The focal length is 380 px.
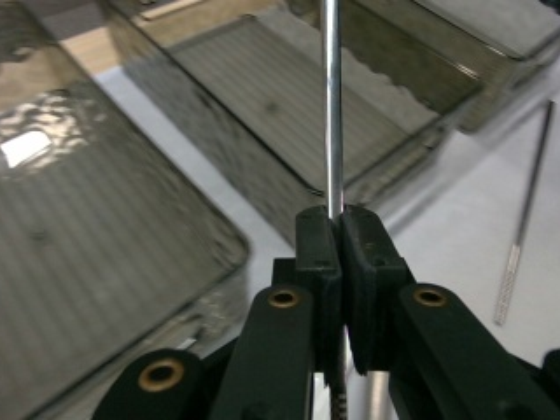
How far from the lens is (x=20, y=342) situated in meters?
0.218

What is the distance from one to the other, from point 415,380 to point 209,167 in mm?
249

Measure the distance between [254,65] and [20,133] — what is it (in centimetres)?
20.0

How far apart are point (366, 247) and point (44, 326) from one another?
215mm

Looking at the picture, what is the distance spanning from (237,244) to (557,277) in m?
0.226

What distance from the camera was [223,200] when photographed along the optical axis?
0.277 m

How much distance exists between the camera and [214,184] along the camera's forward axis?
11.18 inches

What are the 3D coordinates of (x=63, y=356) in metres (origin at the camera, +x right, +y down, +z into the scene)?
(-0.118, 0.080, 0.214)

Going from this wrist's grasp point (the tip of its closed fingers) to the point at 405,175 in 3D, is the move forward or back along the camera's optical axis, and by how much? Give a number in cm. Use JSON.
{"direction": "forward", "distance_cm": 14.9}

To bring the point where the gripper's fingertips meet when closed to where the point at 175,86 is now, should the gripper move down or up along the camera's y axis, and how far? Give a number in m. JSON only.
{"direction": "up", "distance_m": 0.091}

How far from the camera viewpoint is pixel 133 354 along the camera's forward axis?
14.5cm

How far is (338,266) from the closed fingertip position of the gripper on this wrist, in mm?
34

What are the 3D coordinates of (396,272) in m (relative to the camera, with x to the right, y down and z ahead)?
(0.023, 0.012, 0.075)

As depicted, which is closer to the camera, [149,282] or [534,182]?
[149,282]

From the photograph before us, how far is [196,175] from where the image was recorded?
28.8 centimetres

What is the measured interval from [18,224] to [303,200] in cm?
19.3

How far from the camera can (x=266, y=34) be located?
1.268 feet

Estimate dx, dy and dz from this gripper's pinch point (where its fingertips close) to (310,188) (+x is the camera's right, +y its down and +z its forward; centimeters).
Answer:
(-0.1, -1.9, 7.9)

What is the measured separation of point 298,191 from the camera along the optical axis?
0.201 m

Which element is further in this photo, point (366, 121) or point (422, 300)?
point (366, 121)

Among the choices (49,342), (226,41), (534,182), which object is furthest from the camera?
(226,41)

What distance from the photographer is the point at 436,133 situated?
24.5 cm

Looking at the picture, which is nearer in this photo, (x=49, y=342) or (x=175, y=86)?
(x=49, y=342)

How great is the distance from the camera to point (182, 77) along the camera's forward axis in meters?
0.243

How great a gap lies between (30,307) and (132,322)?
6.0 centimetres

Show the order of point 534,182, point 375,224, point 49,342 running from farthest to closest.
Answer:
1. point 534,182
2. point 49,342
3. point 375,224

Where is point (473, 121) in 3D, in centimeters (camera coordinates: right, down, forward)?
(16.5, -7.5, 31.3)
